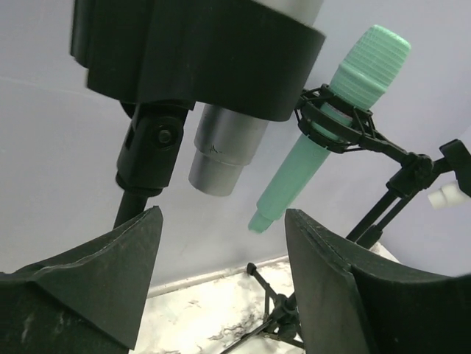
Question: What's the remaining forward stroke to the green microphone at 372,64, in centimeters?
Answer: 13.1 centimeters

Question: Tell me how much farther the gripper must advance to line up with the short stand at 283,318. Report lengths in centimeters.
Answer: 1.1 centimeters

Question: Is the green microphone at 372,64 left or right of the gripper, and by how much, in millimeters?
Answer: right by 112 millimeters

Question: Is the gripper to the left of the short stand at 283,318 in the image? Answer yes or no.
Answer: yes

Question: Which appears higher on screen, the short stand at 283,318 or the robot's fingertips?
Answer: the robot's fingertips

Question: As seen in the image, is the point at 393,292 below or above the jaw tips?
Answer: below

